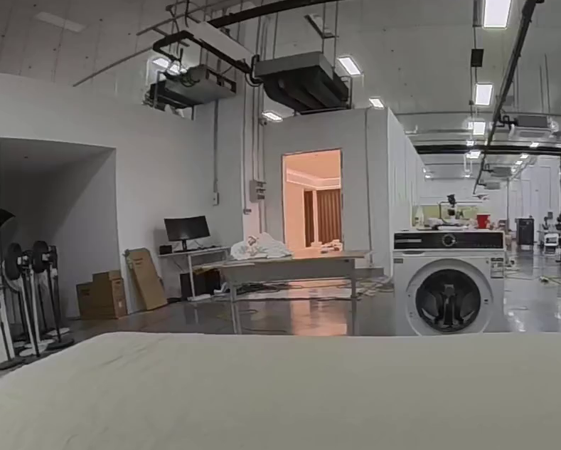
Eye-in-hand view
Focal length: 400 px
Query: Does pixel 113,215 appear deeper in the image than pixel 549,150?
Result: no
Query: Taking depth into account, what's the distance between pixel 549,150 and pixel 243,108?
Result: Looks like 5.8m.
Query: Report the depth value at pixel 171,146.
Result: The camera is 6.9m from pixel 171,146.
